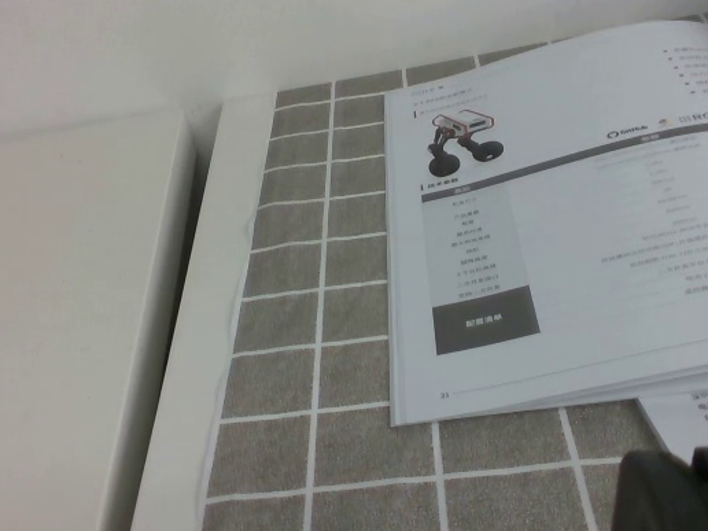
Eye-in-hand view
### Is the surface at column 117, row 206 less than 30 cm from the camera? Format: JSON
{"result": false}

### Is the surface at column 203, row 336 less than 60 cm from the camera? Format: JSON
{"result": true}

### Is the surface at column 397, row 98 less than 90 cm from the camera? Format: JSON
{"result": true}

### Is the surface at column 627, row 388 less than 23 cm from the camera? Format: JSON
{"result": false}

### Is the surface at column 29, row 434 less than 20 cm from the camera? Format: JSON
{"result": false}

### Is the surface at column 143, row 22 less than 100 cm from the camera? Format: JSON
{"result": true}

